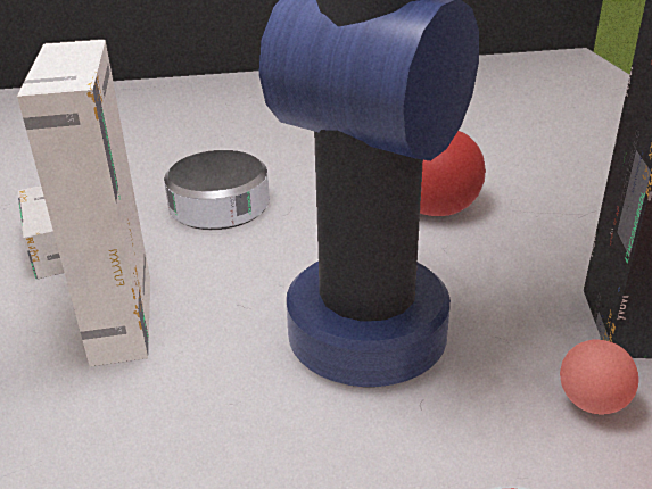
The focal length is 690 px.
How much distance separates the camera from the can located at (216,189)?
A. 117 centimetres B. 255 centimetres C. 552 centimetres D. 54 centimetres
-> D
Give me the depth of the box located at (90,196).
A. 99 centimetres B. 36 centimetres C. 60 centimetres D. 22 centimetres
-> B
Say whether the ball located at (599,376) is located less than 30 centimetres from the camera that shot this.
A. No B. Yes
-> A
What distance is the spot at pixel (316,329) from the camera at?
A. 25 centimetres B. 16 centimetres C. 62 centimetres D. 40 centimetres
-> D
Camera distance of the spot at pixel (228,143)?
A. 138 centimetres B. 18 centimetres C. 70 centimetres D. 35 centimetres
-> C
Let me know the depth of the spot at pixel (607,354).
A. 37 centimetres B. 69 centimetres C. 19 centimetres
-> A
